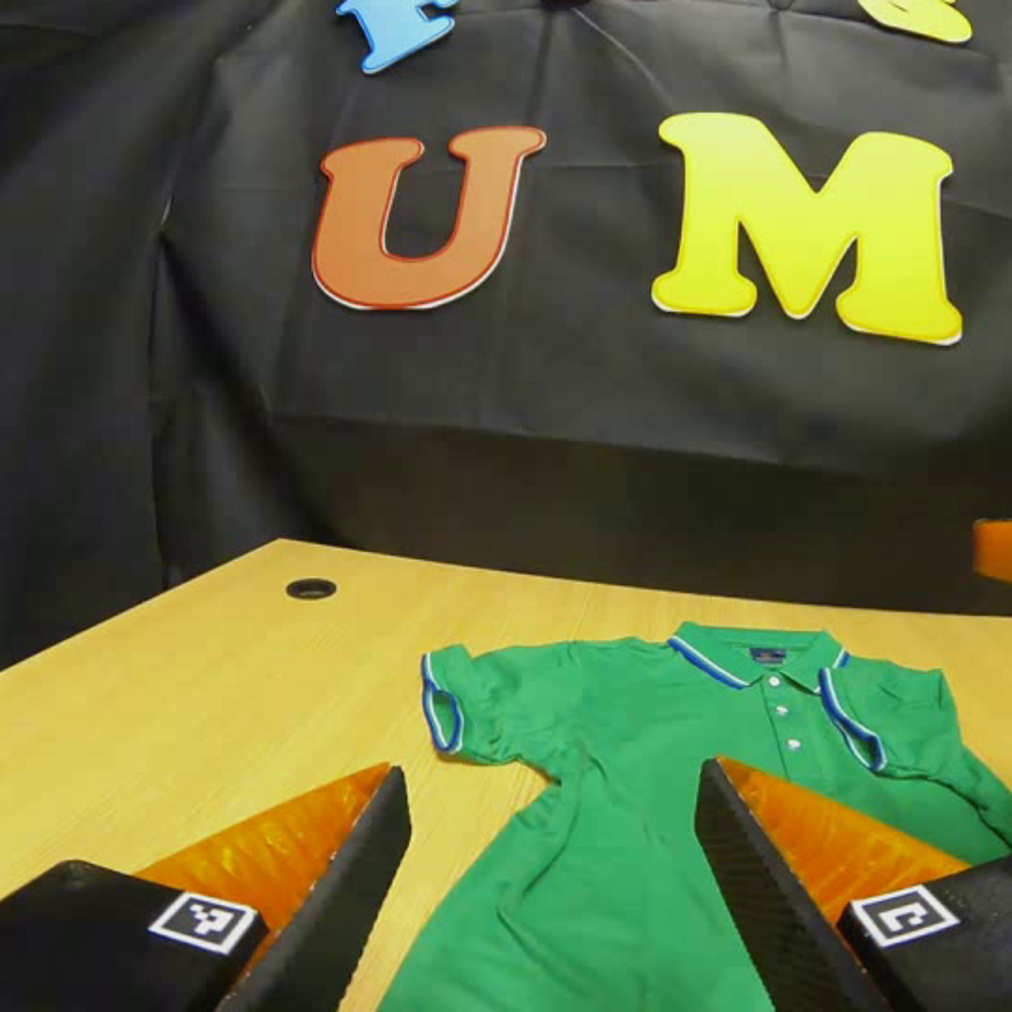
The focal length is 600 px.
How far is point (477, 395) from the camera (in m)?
0.616
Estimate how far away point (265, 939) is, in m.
0.064
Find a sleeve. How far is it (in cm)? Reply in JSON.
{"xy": [496, 691], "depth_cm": 41.1}
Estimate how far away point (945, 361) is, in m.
0.510
